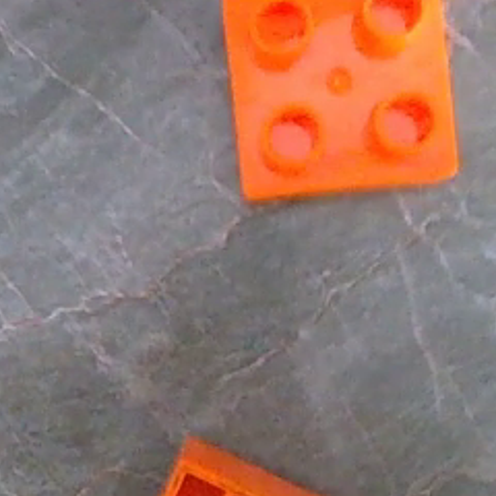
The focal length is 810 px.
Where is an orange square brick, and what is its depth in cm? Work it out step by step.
Pixel: (339, 77)
Opposite edges: (233, 94), (449, 70)
Apparent size = sqrt((449 - 233)**2 + (94 - 70)**2) = 217 px
Actual size ~ 3.1 cm
Distance from the camera = focal length * actual size / apparent size = 810 * 3.1 / 217 = 11.6 cm
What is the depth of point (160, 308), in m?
0.13
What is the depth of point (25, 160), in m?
0.13
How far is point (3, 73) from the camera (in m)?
0.13
